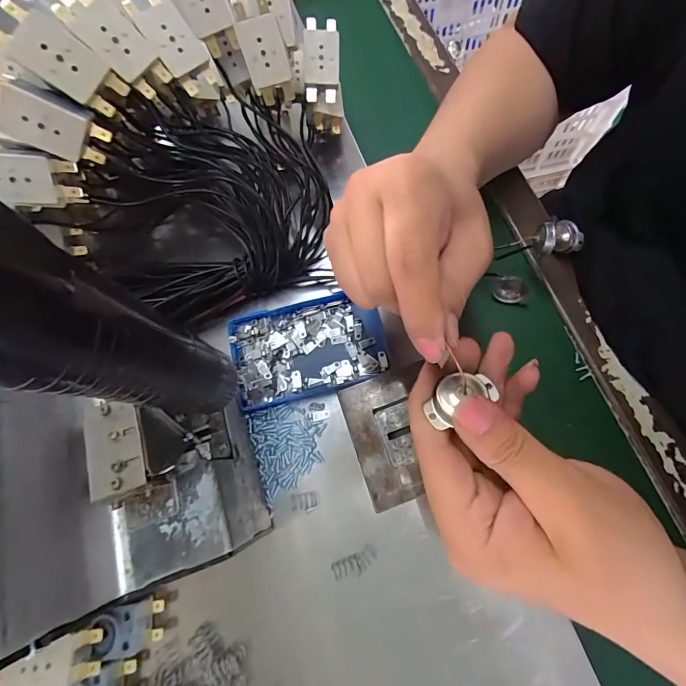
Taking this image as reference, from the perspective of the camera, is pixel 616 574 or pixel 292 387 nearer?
pixel 616 574

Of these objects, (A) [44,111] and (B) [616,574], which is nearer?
(B) [616,574]

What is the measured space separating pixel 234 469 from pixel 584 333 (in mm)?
278

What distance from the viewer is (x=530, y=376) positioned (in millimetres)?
184

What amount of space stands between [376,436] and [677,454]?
222mm

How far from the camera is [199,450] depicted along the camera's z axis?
223mm

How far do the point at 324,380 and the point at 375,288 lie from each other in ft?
0.456

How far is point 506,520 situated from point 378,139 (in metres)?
0.737

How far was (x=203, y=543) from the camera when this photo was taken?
0.687 ft

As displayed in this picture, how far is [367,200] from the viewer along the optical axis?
0.564 ft

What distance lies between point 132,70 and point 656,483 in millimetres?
439

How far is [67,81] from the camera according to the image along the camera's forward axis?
20.6cm

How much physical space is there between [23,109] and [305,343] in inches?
8.23

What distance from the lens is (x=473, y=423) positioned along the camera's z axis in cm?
16.7

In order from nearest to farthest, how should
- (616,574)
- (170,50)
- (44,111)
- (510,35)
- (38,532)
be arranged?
1. (616,574)
2. (38,532)
3. (44,111)
4. (170,50)
5. (510,35)

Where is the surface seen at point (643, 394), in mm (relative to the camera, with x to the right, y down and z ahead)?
(232, 38, 291)

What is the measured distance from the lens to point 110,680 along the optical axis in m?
0.261

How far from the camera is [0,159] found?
22.2 cm

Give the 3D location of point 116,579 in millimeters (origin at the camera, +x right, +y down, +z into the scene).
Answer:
(-106, 111, 210)

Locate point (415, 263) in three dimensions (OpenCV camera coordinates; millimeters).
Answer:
(29, -32, 153)

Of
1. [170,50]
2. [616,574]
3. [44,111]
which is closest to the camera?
[616,574]

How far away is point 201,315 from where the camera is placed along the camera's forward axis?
317mm
